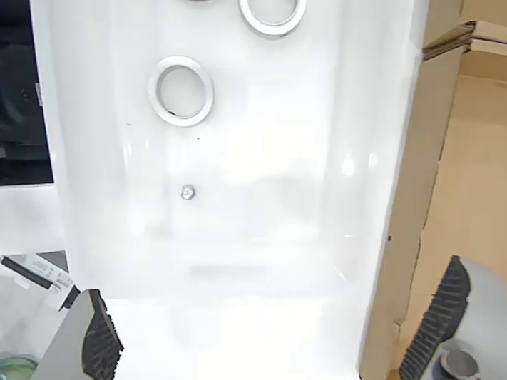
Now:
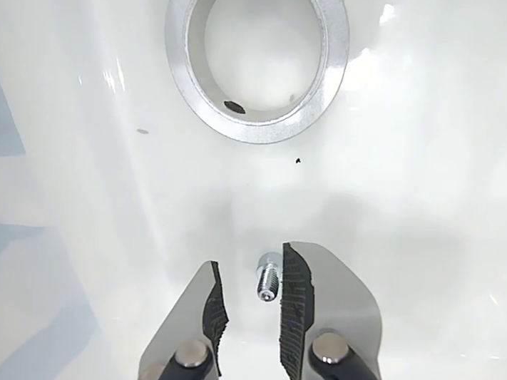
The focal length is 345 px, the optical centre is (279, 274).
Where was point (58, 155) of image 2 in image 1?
[82, 133]
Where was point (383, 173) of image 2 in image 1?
[235, 143]
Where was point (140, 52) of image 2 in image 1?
[132, 90]
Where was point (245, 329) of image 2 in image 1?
[173, 235]
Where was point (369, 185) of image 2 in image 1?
[229, 149]
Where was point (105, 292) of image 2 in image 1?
[90, 214]
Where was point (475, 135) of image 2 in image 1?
[267, 127]
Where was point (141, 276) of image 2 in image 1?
[115, 202]
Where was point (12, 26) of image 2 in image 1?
[74, 74]
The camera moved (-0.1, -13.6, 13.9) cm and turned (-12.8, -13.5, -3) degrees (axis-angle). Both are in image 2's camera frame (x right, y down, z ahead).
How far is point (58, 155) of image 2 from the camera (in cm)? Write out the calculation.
Match in image 1: (82, 133)
Lens distortion: small
Corrected for the turn = (82, 133) rotated by (12.8, 13.5, 3) degrees = (171, 44)
Disparity in x = 171 - 58 = 113 px
Pixels from centre = 171 - 279 = -108 px
Depth = (focal length · move right - pixels from centre · move ahead) / disparity = (345 · (-0.1) - (-108) · 13.9) / 113 = (-34.5 - (-1501.2)) / 113 = 1466.7 / 113 = 13.0 cm
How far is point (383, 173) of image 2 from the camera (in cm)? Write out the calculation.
Match in image 1: (235, 143)
Lens distortion: small
Corrected for the turn = (235, 143) rotated by (12.8, 13.5, 3) degrees = (327, 44)
Disparity in y = 44 - 173 = -129 px
Pixels from centre = 44 - 274 = -230 px
Depth = (focal length · move down - pixels from centre · move ahead) / disparity = (345 · (-13.6) - (-230) · 13.9) / (-129) = (-4692 - (-3197)) / (-129) = -1495 / (-129) = 11.6 cm
